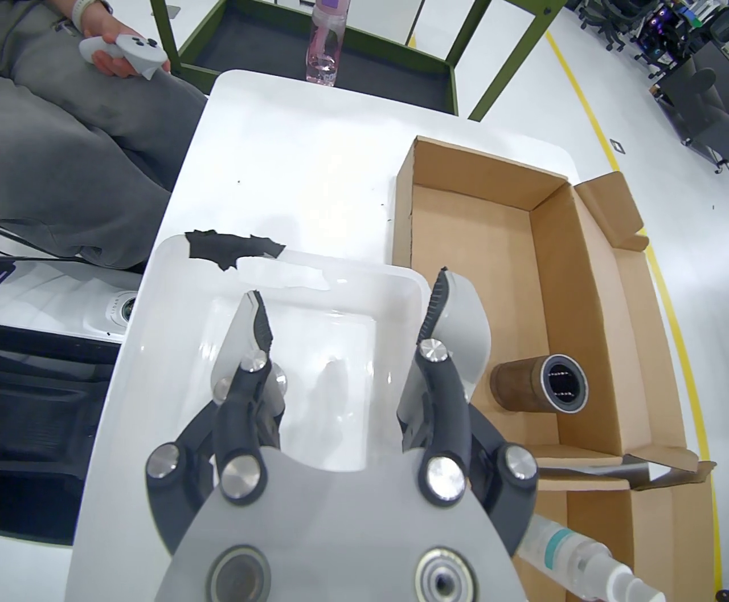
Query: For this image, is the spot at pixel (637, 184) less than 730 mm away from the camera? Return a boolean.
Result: false
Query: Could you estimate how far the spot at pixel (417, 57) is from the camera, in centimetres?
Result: 73.7
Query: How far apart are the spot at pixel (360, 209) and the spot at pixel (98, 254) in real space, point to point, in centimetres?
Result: 41.7
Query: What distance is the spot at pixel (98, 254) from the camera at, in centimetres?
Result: 40.8
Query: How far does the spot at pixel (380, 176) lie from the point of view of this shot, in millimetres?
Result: 364
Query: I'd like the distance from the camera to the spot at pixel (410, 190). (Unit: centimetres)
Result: 29.0
